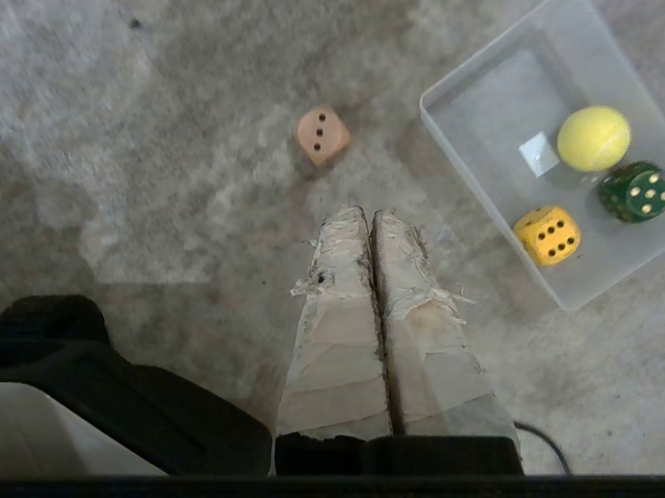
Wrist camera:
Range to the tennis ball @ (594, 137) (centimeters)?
Estimated at 43.7 centimeters.
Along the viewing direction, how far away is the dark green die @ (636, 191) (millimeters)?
448 millimeters, roughly.
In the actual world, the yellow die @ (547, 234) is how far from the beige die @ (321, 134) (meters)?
approx 0.254 meters
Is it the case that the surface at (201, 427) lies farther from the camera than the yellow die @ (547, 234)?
no
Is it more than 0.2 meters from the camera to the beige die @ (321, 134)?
yes
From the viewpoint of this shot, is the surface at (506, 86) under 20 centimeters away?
no
